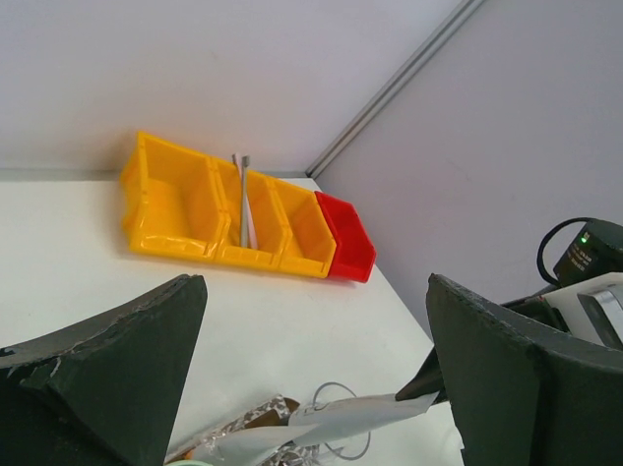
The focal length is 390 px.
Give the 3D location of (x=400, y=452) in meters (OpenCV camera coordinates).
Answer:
(0.142, 0.353, 0.609)

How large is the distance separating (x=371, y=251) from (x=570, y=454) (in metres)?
0.753

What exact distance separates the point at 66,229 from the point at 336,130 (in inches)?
25.64

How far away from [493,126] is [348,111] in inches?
12.60

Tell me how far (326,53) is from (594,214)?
590 millimetres

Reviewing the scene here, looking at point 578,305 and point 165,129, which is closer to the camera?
point 578,305

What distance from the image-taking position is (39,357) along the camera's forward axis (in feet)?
0.226

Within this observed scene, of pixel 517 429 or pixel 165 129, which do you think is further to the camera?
pixel 165 129

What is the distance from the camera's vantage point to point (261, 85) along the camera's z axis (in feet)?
2.139

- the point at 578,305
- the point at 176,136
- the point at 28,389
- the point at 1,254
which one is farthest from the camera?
the point at 176,136

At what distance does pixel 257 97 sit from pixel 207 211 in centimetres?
23.1

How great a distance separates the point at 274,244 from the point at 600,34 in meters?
0.696

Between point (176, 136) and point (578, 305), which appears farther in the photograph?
point (176, 136)

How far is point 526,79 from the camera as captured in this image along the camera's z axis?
2.511 ft

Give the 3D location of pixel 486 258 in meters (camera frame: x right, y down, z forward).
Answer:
(0.389, 0.056, 0.852)

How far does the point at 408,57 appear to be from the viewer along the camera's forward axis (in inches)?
34.30

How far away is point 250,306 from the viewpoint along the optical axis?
59.9 centimetres

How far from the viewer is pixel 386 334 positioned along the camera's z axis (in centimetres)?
78.9

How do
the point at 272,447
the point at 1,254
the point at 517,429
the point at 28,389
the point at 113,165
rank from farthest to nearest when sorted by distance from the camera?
the point at 113,165 > the point at 1,254 > the point at 272,447 > the point at 517,429 > the point at 28,389

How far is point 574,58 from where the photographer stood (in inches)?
28.22

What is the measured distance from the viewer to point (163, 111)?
0.572 m

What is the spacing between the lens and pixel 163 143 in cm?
58.2

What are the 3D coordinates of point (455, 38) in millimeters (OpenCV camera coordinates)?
(311, -421, 832)
